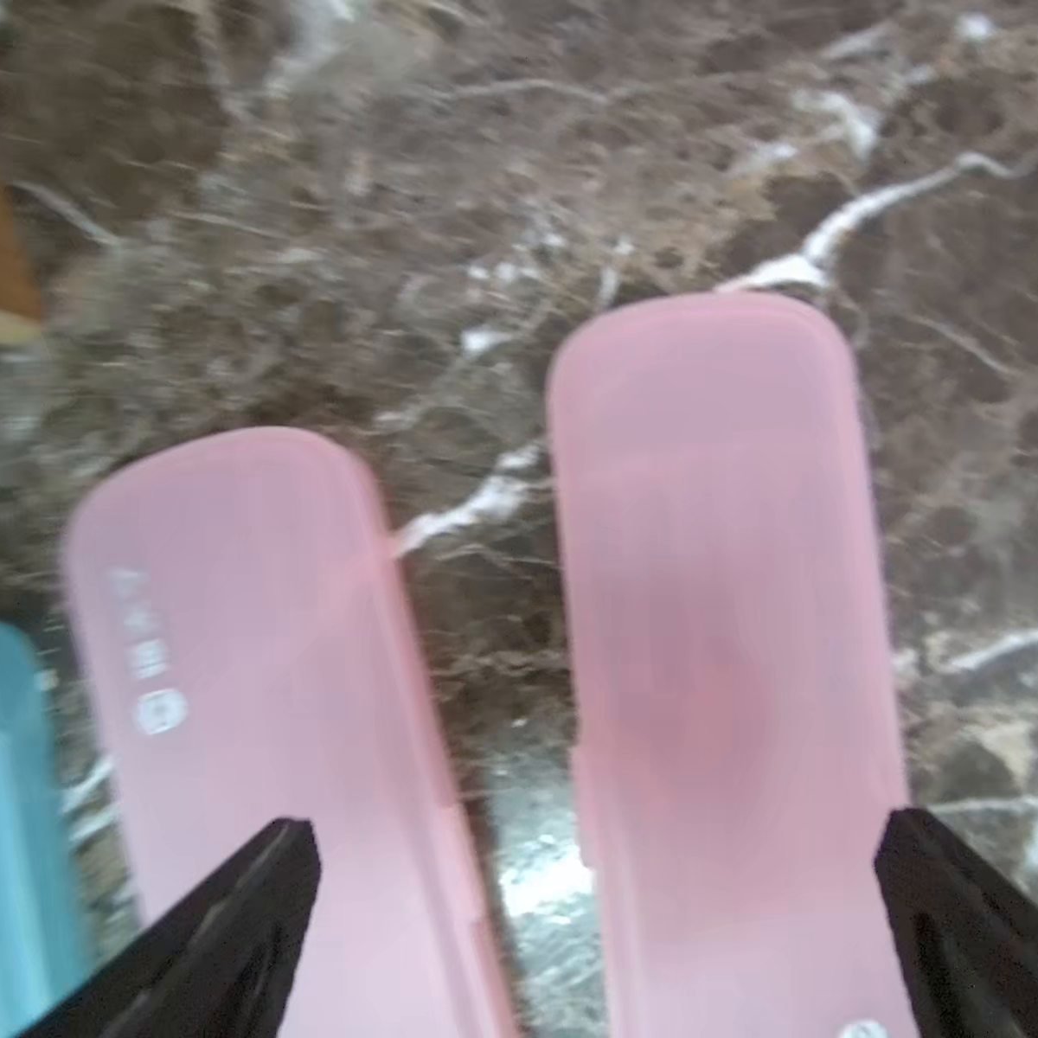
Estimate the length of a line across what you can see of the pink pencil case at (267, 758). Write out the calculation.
True size ≈ 7.9 cm
Endpoints: (118, 794), (435, 718)
Size in the image = √((435 − 118)² + (794 − 718)²) = 326 px
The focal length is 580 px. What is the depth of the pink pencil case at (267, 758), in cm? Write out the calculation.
Distance from the camera = focal length × true size ÷ size in the image = 580 × 7.9 ÷ 326 = 14.1 cm
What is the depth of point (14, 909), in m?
0.14
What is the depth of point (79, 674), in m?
0.16
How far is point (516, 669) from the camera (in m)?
0.16
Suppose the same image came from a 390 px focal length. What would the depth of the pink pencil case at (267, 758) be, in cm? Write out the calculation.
Distance from the camera = focal length × true size ÷ size in the image = 390 × 7.9 ÷ 326 = 9.5 cm
